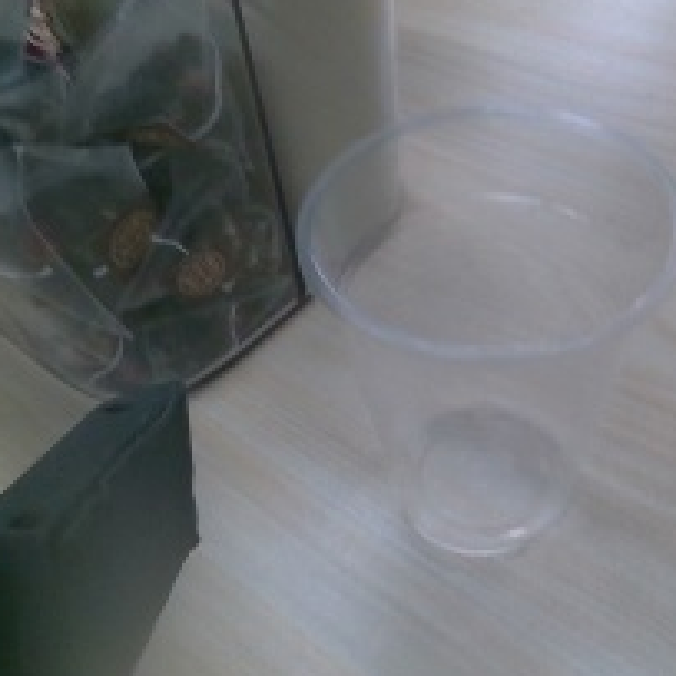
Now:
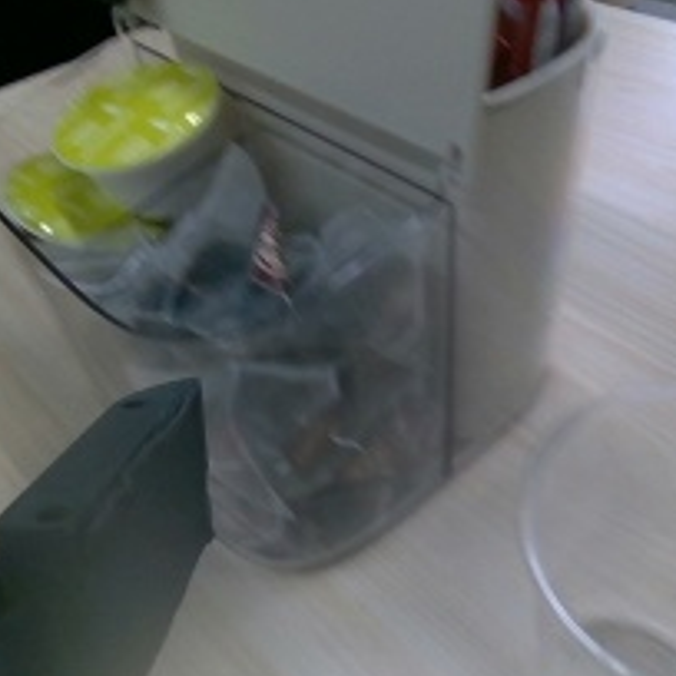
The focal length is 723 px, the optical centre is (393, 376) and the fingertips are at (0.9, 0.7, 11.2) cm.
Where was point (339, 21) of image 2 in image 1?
out of view
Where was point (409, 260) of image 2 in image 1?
[190, 24]
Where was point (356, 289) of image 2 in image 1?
[137, 58]
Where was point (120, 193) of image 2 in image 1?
out of view
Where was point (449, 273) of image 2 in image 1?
[244, 47]
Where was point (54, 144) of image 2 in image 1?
out of view
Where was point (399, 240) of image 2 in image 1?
[173, 1]
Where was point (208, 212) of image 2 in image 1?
out of view
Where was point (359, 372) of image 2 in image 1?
[171, 168]
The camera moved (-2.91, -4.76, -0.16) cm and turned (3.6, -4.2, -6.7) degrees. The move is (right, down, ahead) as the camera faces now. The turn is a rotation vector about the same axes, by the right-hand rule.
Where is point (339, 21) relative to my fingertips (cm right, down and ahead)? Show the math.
Match in image 1: out of view, so can't triangulate
Depth by eye ~ 17.1 cm
Right of the camera = (x - centre x) * depth / focal length = (339 - 393) * 17.1 / 723 = -1.3 cm
Down from the camera = (y - centre y) * depth / focal length = (21 - 376) * 17.1 / 723 = -8.4 cm
From the fingertips = (right, down, depth) - fingertips = (-1.3, -8.4, 17.1) - (0.9, 0.7, 11.2) = (-2.2, -9.1, 5.9) cm
Would closing now pinch that exact spot? no
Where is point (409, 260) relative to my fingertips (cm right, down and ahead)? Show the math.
Match in image 1: (190, 24)
Lens distortion: small
Without the rotation = (190, 24) rotated by (-3.6, 4.2, 6.7) degrees = (289, 66)
Parallax in y = 66 - 260 = -194 px
Pixels from centre = 66 - 376 = -310 px
Depth = (focal length * move down - pixels from centre * move ahead) / parallax = (723 * (-4.76) - (-310) * (-0.16)) / (-194) = (-3441.48 - 49.6) / (-194) = -3491.08 / (-194) = 18.0 cm
Right of the camera = (x - centre x) * depth / focal length = (409 - 393) * 18.0 / 723 = 0.4 cm
Down from the camera = (y - centre y) * depth / focal length = (260 - 376) * 18.0 / 723 = -2.9 cm
From the fingertips = (right, down, depth) - fingertips = (0.4, -2.9, 18.0) - (0.9, 0.7, 11.2) = (-0.5, -3.6, 6.8) cm
Would closing now pinch that exact spot? no
